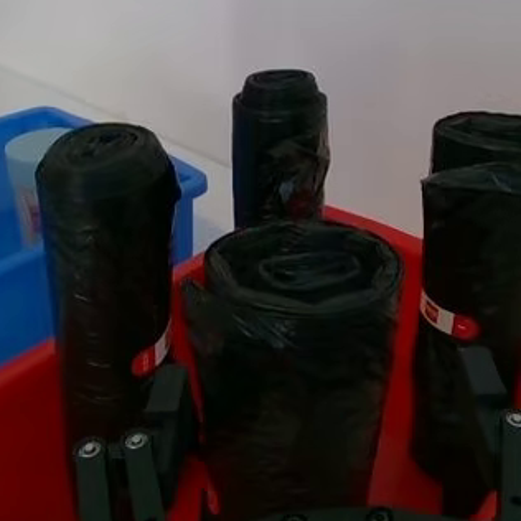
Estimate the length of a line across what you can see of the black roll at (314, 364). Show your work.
Physical size ~ 4.6 cm
Edge pixels: (200, 381), (390, 353)
Size in the image = sqrt((390 - 200)**2 + (381 - 353)**2) = 192 px
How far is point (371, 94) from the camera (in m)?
0.448
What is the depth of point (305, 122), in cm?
26.8
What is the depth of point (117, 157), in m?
0.193
